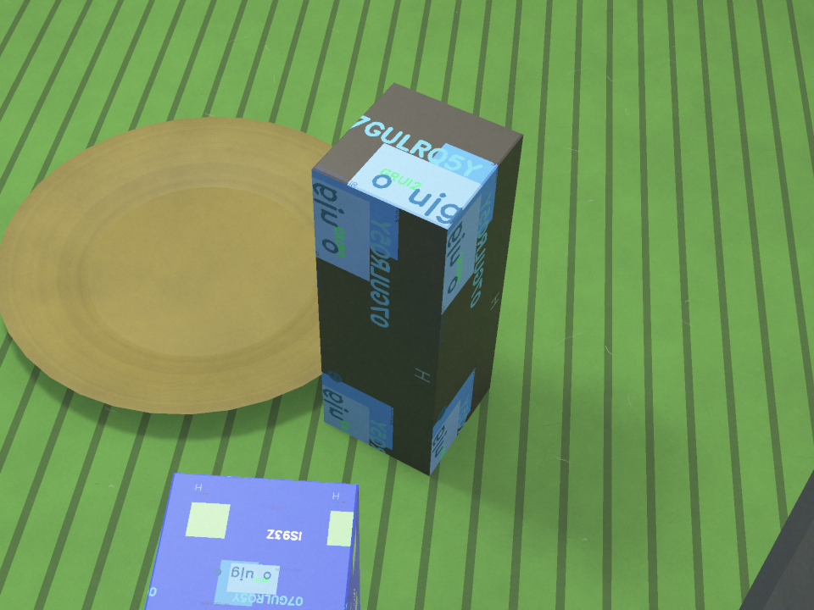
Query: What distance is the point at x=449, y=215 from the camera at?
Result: roughly 20.1 inches
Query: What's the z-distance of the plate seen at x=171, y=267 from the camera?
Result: roughly 29.5 inches
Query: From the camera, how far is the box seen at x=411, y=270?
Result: roughly 21.2 inches
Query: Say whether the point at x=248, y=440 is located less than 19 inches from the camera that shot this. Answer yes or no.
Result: no
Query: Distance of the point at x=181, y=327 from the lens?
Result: roughly 28.2 inches
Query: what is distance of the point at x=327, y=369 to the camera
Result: roughly 25.1 inches
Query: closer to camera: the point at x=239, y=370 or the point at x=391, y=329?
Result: the point at x=391, y=329
